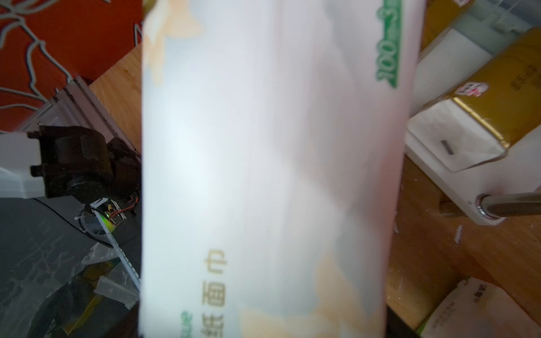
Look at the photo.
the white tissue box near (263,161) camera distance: 5.2 cm
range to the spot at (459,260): 28.5 cm
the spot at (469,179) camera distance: 25.2 cm
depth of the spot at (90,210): 36.5 cm
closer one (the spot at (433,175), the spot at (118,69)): the spot at (433,175)
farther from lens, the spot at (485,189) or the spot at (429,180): the spot at (429,180)
